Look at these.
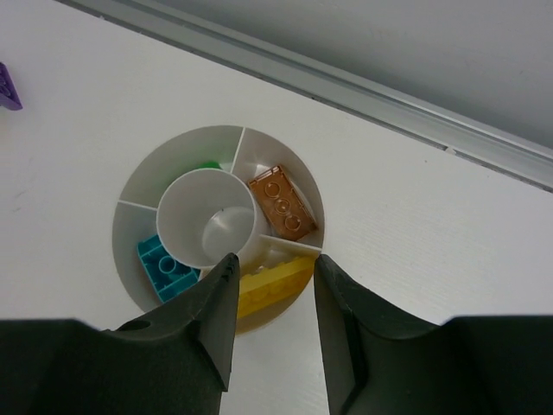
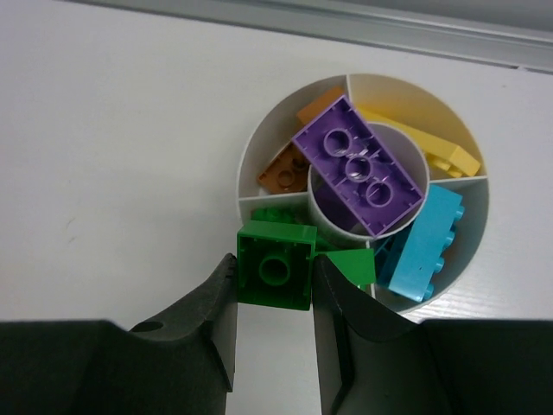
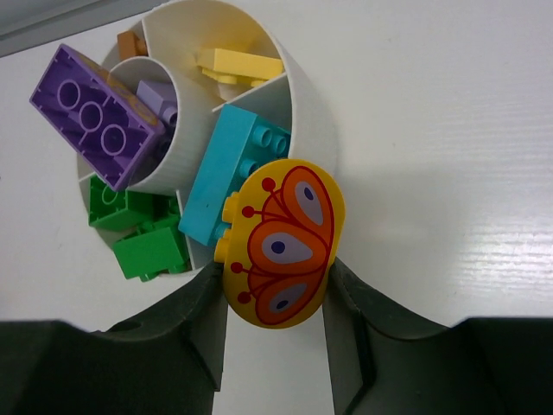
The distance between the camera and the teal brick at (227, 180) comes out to 15.6 cm.
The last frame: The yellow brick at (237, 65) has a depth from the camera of 18.2 cm.
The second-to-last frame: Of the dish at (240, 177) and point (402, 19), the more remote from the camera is point (402, 19).
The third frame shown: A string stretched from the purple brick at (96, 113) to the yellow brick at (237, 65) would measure 7.6 cm.
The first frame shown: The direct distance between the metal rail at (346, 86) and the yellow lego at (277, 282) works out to 24.0 cm.
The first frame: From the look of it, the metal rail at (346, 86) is 37.2 cm from the camera.
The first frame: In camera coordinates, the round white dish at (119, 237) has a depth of 23.8 cm.
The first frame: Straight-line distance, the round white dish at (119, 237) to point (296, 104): 21.2 cm.
